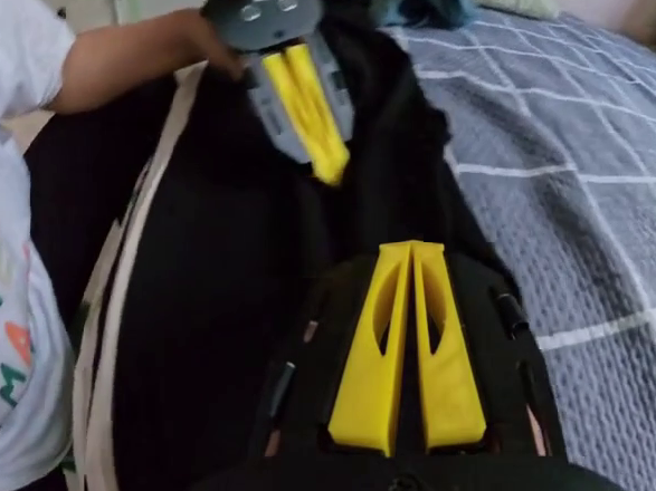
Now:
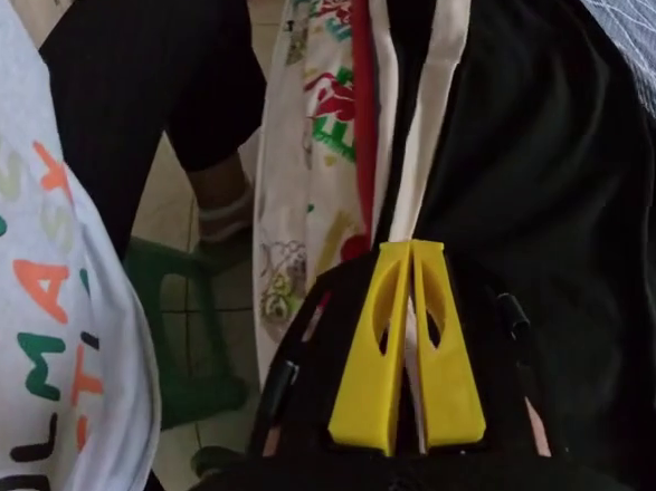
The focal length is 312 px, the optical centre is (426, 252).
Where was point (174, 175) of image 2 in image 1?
hidden
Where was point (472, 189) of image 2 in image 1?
[202, 228]
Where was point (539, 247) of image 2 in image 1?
[252, 270]
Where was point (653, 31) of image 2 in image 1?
[544, 57]
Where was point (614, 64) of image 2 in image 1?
[411, 89]
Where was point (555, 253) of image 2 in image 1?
[271, 275]
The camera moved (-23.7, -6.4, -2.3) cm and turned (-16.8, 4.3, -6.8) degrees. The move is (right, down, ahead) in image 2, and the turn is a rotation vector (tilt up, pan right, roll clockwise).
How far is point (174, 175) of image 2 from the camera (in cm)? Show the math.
Match in image 1: hidden, so can't triangulate
Estimated depth ≈ 67.6 cm
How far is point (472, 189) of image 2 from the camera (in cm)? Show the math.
Match in image 1: (202, 228)
Lens distortion: too large to triangulate
Estimated depth ≈ 22.1 cm
